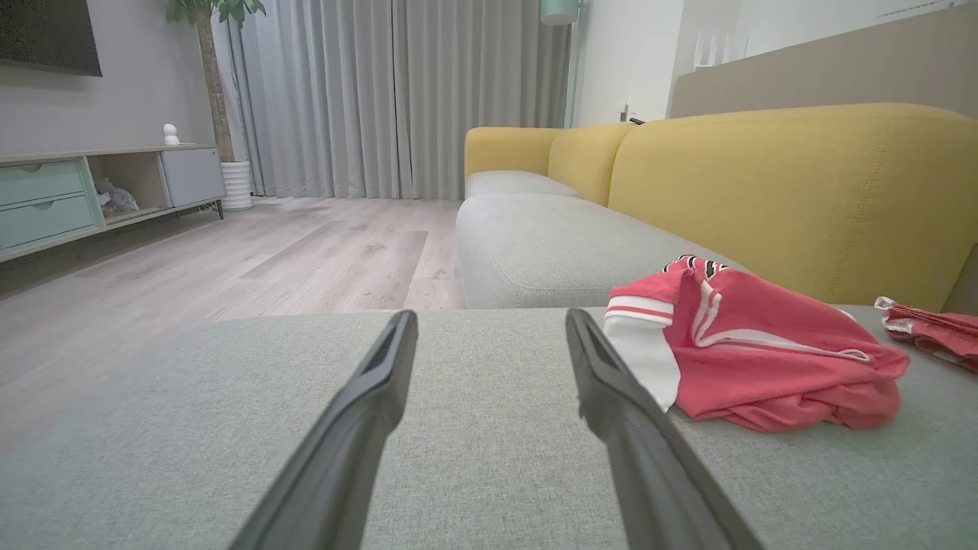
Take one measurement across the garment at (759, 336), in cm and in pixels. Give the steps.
Physical size ≈ 11.3 cm
Opposite edges: (731, 421), (776, 285)
Size in pixels = sqrt((776 - 731)^2 + (421 - 285)^2) = 143 px
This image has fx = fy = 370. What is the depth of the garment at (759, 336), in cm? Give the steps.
Depth = focal length * physical size / size in pixels = 370 * 11.3 / 143 = 29.2 cm
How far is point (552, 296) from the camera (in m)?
0.658
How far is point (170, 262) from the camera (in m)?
1.723
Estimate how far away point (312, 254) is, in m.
1.893
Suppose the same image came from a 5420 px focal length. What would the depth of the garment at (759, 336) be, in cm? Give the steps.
Depth = focal length * physical size / size in pixels = 5420 * 11.3 / 143 = 428.3 cm
